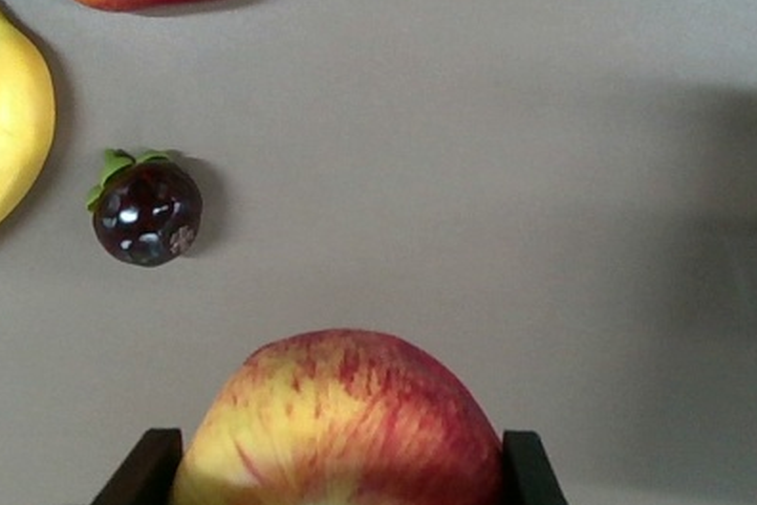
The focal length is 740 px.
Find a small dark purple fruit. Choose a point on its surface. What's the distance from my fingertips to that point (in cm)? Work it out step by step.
Where the fingertips would meet: at (339, 485), depth ≈ 16.4 cm
Small dark purple fruit: at (144, 205), depth ≈ 40.1 cm
Ahead = object depth - fingertip depth = 40.1 - 16.4 = 23.7 cm
Right of the fingertips ≈ -12.1 cm
Down from the fingertips ≈ -6.2 cm
Straight-line distance = sqrt(ahead^2 + right^2 + down^2) = sqrt(23.7^2 + (-12.1)^2 + (-6.2)^2) = 27.3 cm
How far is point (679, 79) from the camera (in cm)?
41.9
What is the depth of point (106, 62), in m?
0.43
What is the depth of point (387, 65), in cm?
42.3
